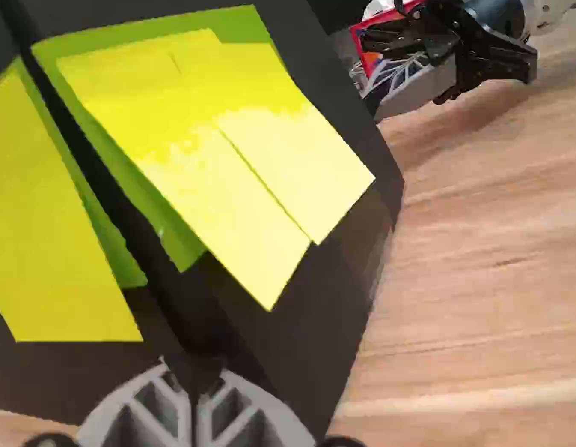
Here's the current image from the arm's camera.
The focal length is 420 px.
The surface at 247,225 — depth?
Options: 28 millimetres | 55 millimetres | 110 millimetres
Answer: 110 millimetres
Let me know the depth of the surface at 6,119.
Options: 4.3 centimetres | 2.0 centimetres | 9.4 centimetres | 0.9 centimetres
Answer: 9.4 centimetres
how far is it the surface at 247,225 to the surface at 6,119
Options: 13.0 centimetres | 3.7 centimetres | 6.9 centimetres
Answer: 6.9 centimetres
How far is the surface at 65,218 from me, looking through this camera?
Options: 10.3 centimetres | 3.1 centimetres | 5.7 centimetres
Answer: 10.3 centimetres
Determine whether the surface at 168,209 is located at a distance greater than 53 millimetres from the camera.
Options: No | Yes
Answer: Yes
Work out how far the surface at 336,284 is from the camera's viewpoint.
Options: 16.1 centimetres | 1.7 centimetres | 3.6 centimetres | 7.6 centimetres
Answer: 16.1 centimetres
